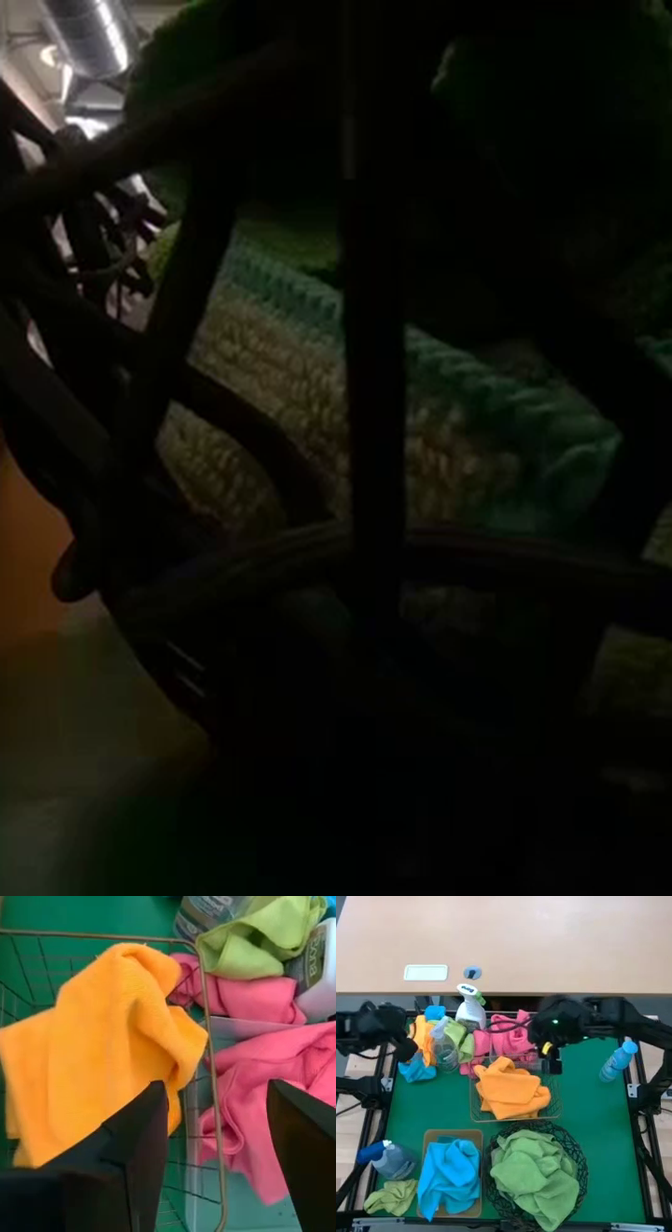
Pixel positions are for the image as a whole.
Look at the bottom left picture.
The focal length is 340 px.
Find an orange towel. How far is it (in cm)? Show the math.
Location: (95, 1055)
Opposite edges: (5, 1073), (198, 1024)
Size in the image = √((198 - 5)² + (1073 - 1024)²) = 199 px
Physical size ≈ 18.9 cm
Depth = focal length · physical size / size in the image = 340 · 18.9 / 199 = 32.3 cm
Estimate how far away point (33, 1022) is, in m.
0.327
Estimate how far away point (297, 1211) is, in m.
0.085
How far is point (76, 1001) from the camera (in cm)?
31.3
